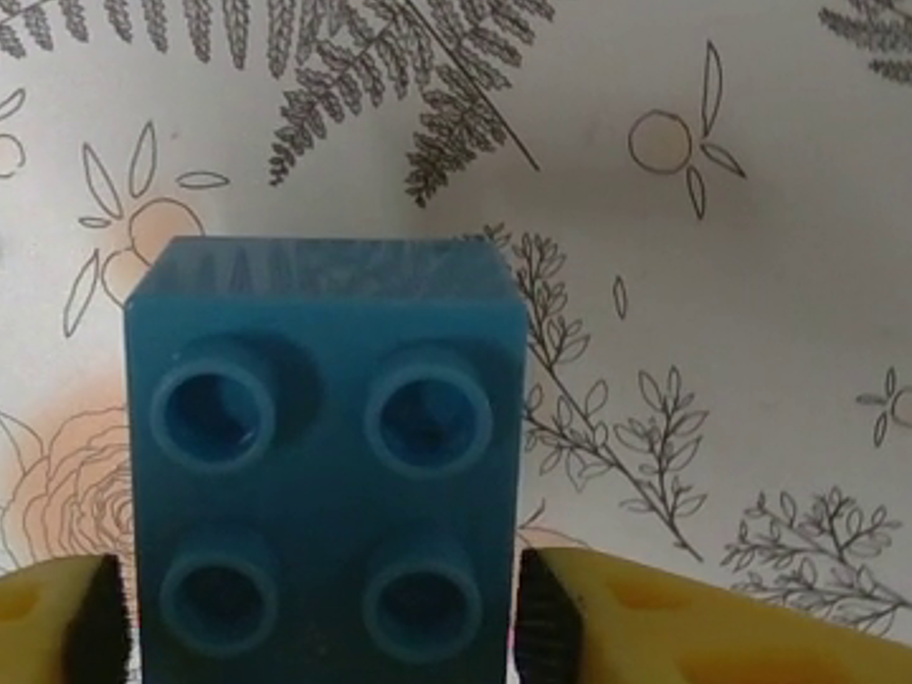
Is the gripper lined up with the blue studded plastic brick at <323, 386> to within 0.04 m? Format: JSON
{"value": true}
